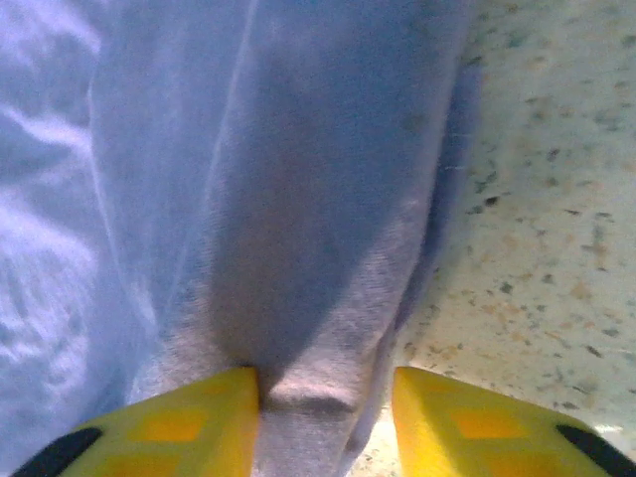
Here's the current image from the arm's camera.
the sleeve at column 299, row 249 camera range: 9.1 centimetres
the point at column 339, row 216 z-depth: 8.8 centimetres
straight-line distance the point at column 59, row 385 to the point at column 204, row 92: 14.9 centimetres
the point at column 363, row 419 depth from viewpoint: 10.2 centimetres
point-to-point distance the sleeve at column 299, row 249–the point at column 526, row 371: 6.1 centimetres
